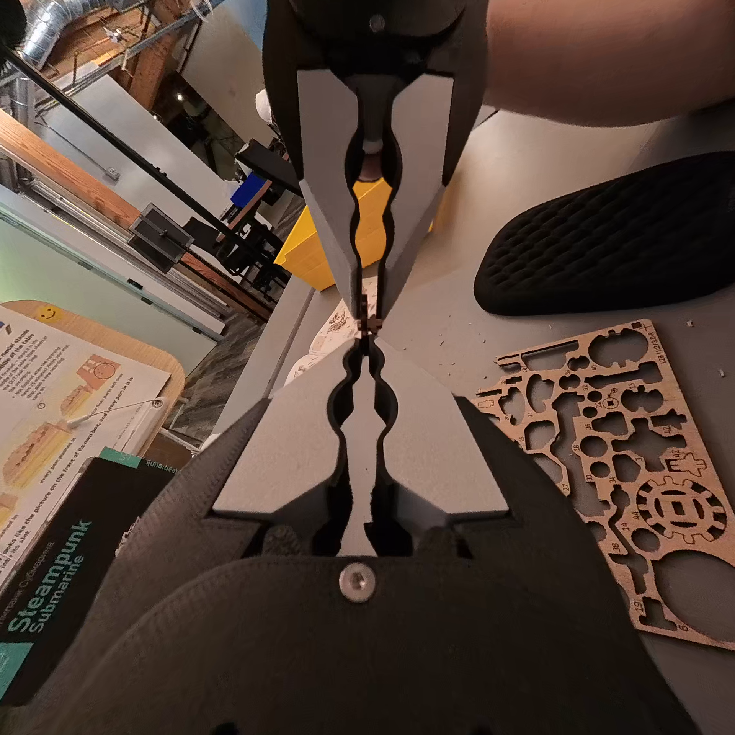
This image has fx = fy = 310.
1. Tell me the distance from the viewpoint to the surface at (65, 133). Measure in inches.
151.0 inches
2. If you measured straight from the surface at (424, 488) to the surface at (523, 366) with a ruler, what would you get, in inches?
7.9 inches
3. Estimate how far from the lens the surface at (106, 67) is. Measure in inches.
161.4 inches
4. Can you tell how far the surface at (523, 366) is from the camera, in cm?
23.7 centimeters
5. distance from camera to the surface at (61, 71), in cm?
364.8 centimeters
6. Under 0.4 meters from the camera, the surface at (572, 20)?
yes
